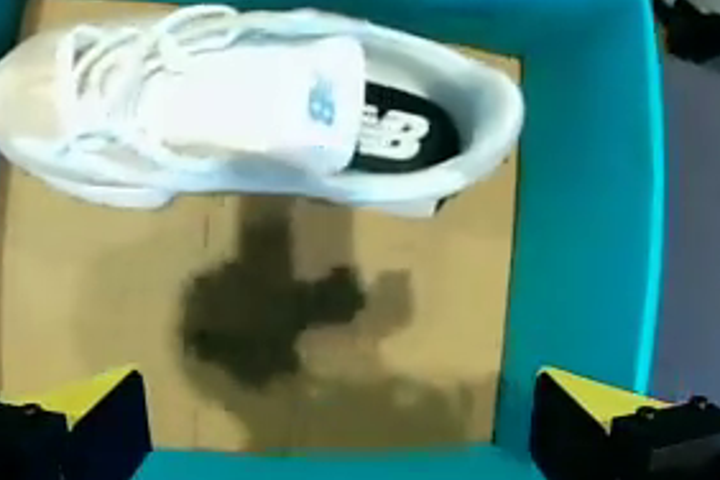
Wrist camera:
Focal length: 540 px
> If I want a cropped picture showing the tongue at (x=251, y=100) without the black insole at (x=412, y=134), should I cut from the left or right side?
Right.
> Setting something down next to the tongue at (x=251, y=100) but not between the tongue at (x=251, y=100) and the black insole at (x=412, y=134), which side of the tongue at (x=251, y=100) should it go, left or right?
Left.
